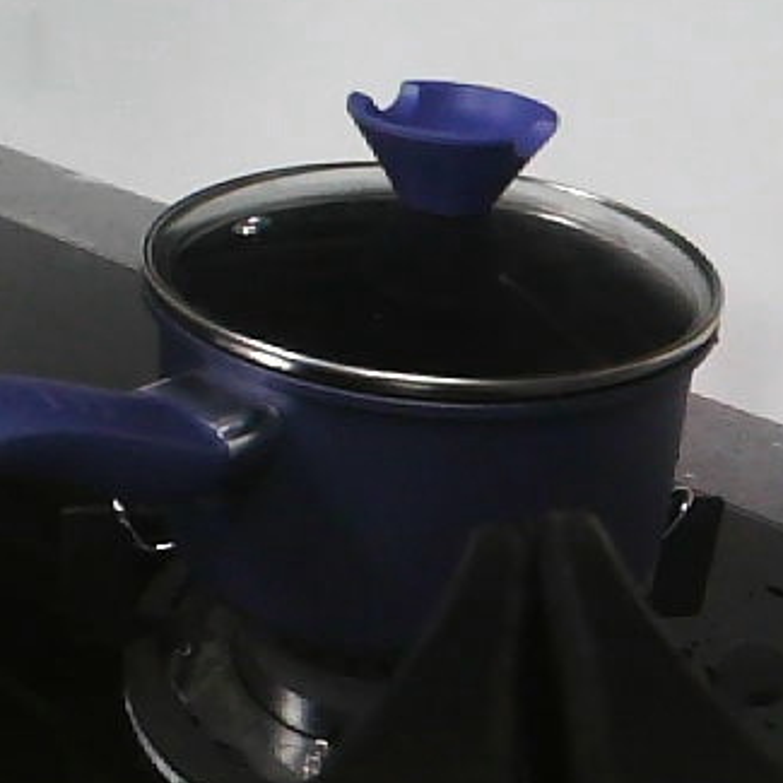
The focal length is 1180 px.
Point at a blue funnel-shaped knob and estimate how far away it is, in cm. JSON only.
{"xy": [449, 143], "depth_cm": 31.5}
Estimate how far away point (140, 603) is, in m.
0.39
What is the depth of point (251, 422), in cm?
28.3
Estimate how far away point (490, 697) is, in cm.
7.6
